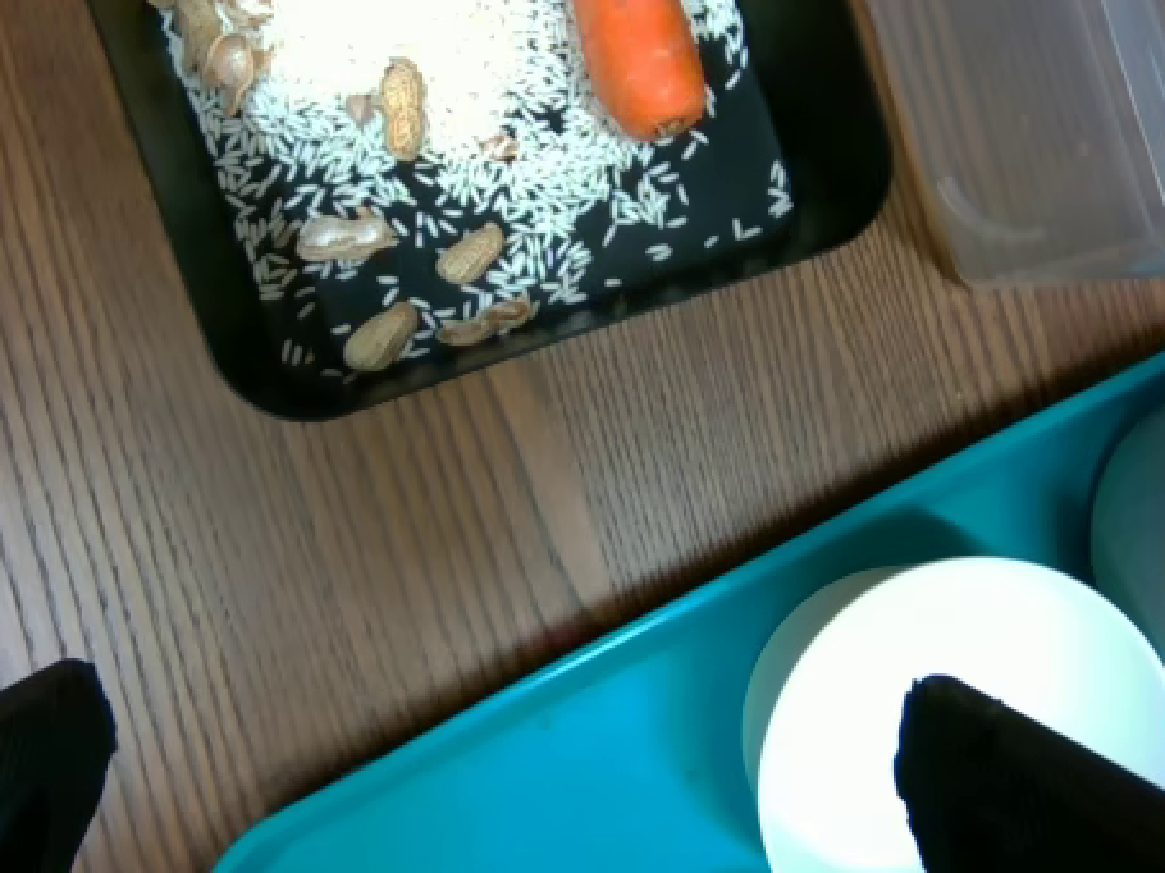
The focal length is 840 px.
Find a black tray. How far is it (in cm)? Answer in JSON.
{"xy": [807, 65], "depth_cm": 23.9}
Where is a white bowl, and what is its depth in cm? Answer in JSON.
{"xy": [992, 620], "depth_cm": 22.2}
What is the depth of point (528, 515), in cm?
25.7
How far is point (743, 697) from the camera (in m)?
0.26
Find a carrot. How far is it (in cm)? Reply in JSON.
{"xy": [626, 3], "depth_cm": 22.6}
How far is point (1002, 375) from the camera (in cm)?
26.9
